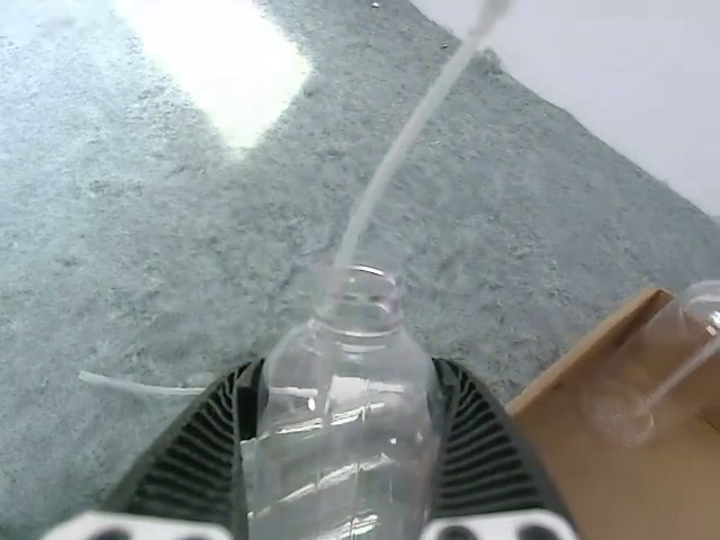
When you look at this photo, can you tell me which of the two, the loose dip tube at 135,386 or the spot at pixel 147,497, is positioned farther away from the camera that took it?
the loose dip tube at 135,386
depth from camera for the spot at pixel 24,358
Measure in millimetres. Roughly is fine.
approx. 243 millimeters
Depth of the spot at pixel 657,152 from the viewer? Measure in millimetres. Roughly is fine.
approx. 476 millimeters
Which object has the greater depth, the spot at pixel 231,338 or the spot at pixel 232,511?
the spot at pixel 231,338
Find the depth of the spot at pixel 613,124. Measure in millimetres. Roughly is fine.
approx. 488 millimeters
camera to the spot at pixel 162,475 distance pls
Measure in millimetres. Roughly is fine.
approx. 85 millimeters
